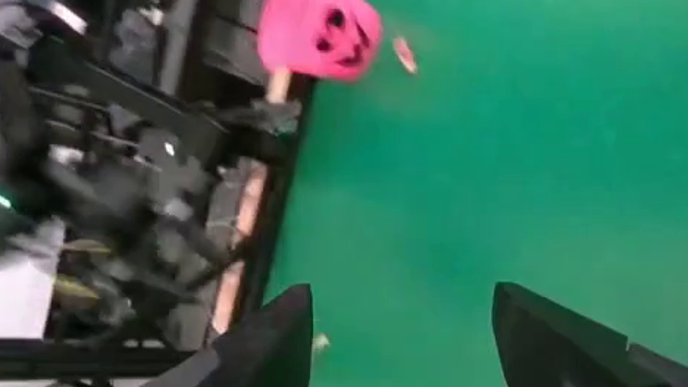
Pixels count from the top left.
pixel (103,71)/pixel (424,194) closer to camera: pixel (424,194)
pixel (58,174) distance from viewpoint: 47.1 centimeters
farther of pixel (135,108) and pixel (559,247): pixel (135,108)
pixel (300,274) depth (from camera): 71.4 centimeters
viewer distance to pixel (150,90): 69.9 centimeters
